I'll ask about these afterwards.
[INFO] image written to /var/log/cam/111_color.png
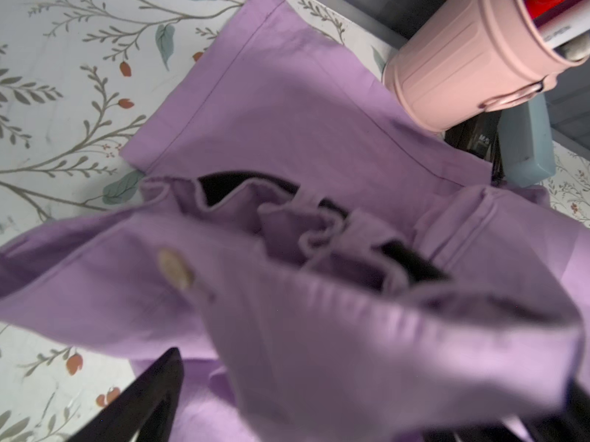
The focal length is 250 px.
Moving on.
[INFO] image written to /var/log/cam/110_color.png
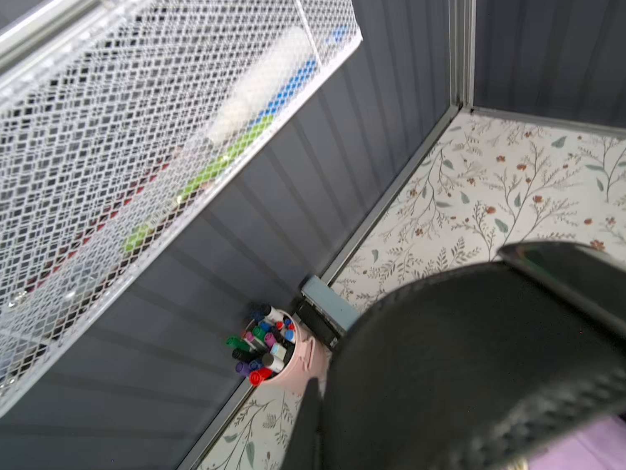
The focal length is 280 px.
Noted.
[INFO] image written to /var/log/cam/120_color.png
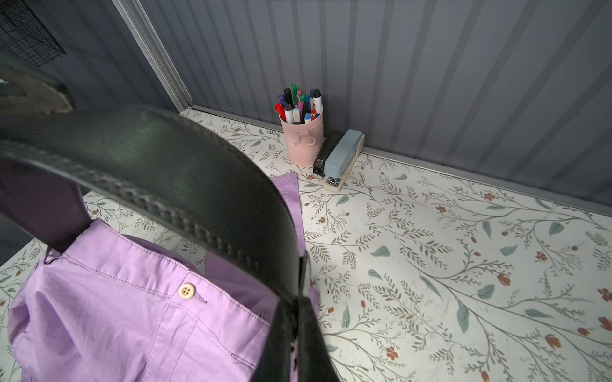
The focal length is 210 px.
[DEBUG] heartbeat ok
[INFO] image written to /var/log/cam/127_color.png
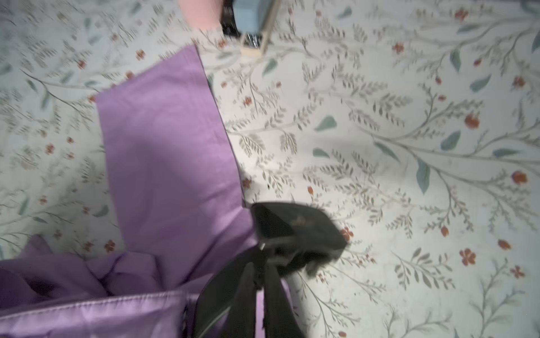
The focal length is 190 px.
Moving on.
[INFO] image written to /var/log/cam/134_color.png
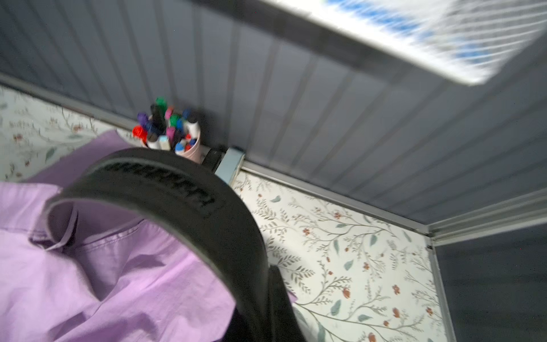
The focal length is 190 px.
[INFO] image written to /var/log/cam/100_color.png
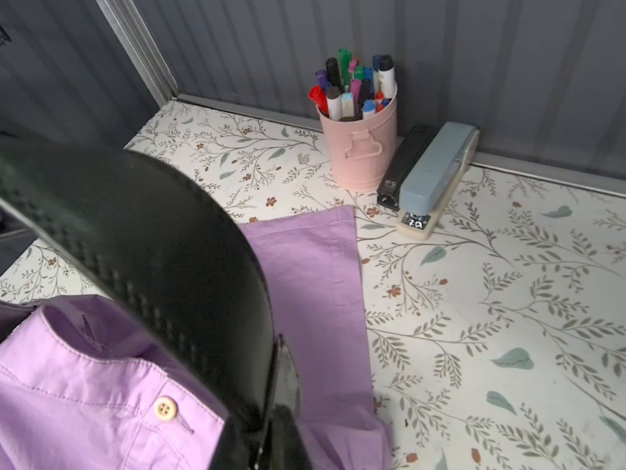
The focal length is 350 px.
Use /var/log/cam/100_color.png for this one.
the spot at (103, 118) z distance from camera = 0.679 m.
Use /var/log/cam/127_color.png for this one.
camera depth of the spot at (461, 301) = 0.205 m.
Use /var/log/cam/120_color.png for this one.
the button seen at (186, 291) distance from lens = 0.220 m.
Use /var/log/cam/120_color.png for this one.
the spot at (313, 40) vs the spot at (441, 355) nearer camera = The spot at (441, 355).
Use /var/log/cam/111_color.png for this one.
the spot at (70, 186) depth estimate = 0.152 m.
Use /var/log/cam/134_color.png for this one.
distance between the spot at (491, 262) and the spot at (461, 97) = 0.378 m.
